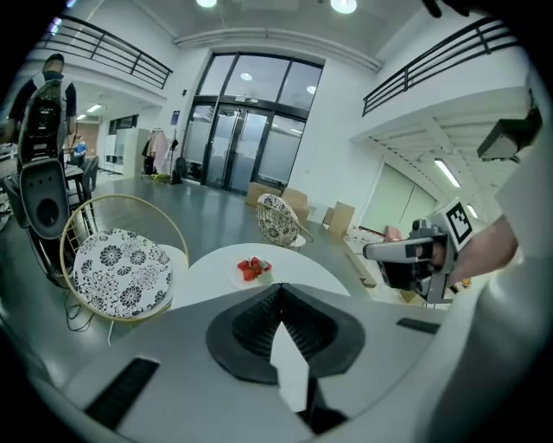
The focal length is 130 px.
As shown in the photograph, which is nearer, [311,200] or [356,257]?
[356,257]

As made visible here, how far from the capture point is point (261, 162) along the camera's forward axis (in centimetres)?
345.1

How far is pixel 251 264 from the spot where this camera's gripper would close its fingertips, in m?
0.277

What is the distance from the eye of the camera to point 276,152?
334.3 cm

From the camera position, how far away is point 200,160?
340.7 cm

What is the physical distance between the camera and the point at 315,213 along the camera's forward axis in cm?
345.7

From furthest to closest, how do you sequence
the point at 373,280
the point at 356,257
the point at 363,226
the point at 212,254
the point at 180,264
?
the point at 363,226, the point at 356,257, the point at 373,280, the point at 180,264, the point at 212,254

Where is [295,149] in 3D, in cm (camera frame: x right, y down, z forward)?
(47.3, -190.8, 328.0)

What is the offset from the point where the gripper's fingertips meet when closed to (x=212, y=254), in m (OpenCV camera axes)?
(-0.217, 0.058, 0.270)

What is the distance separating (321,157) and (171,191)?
12.468 feet

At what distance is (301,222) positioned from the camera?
2.595 m

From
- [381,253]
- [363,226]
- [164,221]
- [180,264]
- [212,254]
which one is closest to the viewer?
[381,253]

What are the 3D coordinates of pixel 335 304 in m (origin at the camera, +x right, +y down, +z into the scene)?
(0.034, 0.050, 0.066)

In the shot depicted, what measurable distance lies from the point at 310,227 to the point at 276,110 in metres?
3.228

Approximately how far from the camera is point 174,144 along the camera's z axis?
273.0 centimetres

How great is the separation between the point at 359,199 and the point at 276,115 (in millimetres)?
3288

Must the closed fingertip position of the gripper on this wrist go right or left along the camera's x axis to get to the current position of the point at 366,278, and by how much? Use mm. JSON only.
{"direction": "right", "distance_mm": 1482}

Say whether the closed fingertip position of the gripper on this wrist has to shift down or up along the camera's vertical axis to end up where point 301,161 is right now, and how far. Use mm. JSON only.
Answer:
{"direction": "up", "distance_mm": 1540}

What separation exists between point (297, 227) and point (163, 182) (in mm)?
4046

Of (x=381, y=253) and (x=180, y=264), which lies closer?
(x=381, y=253)

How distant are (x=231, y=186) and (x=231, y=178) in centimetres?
23.2

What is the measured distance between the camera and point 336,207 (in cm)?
335.4

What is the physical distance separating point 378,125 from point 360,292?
290.2 cm

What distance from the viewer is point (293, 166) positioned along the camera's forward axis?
3.209m

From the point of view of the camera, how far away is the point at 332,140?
2.899 m

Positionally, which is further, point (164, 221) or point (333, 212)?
point (333, 212)

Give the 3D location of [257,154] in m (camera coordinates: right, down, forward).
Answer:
(-0.565, -1.799, 3.366)
